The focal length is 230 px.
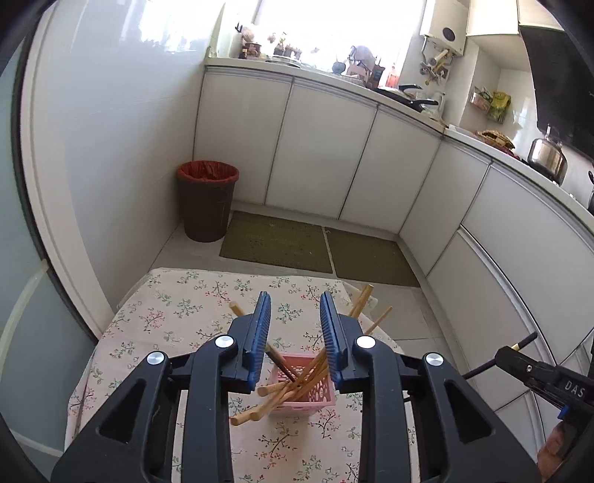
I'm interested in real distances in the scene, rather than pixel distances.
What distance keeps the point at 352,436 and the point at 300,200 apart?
1045 millimetres

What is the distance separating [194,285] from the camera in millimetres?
438

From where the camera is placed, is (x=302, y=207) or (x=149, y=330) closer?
(x=149, y=330)

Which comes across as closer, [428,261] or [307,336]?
[307,336]

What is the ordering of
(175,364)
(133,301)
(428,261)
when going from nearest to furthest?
1. (175,364)
2. (133,301)
3. (428,261)

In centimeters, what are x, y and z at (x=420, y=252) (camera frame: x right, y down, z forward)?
(64.1, 5.0, 107.2)

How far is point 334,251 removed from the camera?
3.703 ft

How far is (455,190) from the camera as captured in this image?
848 mm

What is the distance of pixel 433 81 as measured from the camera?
115.4 cm

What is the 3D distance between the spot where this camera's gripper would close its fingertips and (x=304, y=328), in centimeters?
32.7

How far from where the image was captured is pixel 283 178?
107.9cm

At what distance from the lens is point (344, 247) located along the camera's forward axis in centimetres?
118.5

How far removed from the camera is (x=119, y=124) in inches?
14.79

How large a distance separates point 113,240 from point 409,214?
1377mm

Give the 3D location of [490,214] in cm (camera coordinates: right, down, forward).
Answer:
(74.1, -10.7, 63.6)

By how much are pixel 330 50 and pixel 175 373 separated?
5.765 ft

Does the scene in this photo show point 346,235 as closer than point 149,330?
No

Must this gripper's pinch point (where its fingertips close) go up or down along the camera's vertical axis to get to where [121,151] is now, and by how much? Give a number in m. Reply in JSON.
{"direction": "up", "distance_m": 0.268}

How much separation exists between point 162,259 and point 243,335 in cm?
89.1

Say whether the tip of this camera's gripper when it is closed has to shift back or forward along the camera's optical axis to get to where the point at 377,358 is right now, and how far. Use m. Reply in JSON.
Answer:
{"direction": "back", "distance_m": 0.061}

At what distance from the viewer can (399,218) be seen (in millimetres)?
1235

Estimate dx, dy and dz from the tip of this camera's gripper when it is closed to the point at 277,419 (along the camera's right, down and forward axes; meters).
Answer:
(-0.030, 0.237, 0.143)

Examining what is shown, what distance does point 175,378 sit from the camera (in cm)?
6.2

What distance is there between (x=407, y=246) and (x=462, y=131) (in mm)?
782

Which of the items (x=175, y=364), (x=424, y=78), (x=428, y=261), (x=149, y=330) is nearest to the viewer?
(x=175, y=364)

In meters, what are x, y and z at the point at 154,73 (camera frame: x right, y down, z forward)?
(-0.404, -0.480, 0.416)

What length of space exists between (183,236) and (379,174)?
3.258 ft
